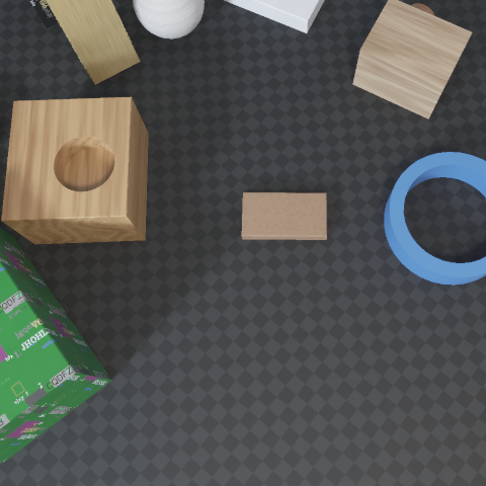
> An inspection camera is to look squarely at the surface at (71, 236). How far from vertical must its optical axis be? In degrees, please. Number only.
90
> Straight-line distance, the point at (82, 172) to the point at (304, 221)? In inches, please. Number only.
6.5
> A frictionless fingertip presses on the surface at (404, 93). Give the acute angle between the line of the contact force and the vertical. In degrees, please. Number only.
90
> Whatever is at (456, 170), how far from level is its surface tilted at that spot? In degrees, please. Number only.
90
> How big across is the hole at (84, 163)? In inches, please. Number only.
1.6
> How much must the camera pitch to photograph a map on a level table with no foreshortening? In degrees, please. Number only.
17
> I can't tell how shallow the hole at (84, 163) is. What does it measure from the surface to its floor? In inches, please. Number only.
0.7
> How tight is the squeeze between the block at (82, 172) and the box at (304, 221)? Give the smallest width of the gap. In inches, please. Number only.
2.9
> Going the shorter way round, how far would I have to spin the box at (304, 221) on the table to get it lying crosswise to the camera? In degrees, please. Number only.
2
